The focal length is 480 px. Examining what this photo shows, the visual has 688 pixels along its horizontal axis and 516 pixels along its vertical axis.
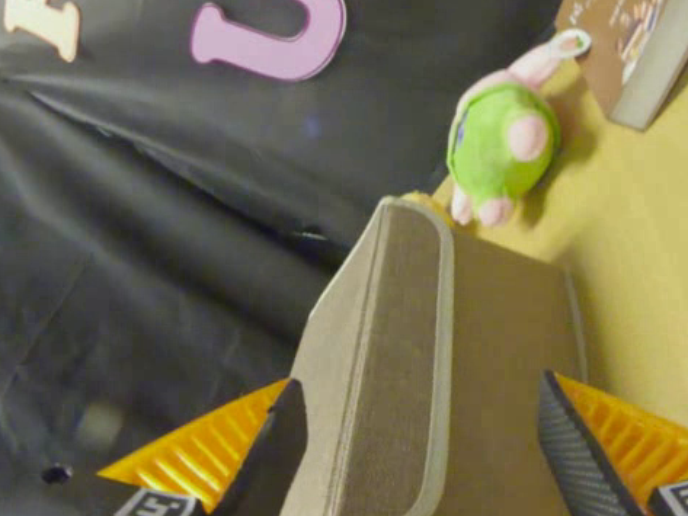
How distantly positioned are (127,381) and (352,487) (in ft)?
2.668

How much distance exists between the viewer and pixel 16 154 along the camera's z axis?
1058 mm

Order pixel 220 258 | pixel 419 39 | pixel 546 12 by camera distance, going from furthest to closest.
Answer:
pixel 220 258 > pixel 419 39 > pixel 546 12

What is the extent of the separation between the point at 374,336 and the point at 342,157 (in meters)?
0.861

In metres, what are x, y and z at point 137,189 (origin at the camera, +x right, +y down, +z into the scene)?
(-0.513, -0.174, 1.088)

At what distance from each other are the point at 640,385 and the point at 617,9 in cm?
37.9

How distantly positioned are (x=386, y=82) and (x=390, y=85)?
0.011 metres

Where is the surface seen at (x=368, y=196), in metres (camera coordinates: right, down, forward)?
(0.057, -0.165, 1.123)

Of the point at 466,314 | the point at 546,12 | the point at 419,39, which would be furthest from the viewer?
the point at 419,39

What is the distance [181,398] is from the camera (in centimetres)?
86.4

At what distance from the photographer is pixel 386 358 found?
24.0cm

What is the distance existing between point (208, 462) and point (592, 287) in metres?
0.346

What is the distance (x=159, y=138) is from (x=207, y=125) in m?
0.155

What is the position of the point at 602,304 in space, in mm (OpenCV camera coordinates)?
(199, 47, 333)

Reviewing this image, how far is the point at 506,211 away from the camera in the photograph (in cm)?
46.9

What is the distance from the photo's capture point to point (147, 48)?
0.941m

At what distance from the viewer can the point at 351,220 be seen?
3.739ft

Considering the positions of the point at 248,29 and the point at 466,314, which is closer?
the point at 466,314

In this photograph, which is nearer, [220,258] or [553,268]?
[553,268]

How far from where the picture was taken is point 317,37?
32.59 inches

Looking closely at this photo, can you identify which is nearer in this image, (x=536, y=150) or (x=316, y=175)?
(x=536, y=150)

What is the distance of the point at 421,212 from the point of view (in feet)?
1.081

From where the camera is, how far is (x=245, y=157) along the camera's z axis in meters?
1.093
